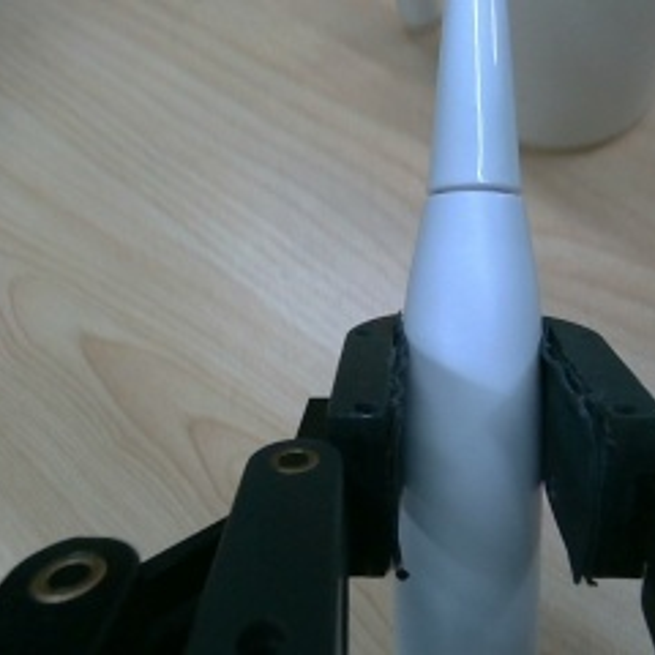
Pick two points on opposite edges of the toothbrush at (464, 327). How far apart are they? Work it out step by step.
Real span ≈ 2.1 cm
Edges: (405, 327), (539, 327)
Span in pixels = 539 − 405 = 134 px
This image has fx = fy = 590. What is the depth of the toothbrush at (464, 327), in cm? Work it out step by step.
Distance = focal length × real span ÷ span in pixels = 590 × 2.1 ÷ 134 = 9.2 cm
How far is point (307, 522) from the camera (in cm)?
6.1
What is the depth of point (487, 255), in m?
0.092
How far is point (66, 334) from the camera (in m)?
0.216
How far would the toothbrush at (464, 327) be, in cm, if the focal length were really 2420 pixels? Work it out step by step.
Distance = focal length × real span ÷ span in pixels = 2420 × 2.1 ÷ 134 = 37.9 cm
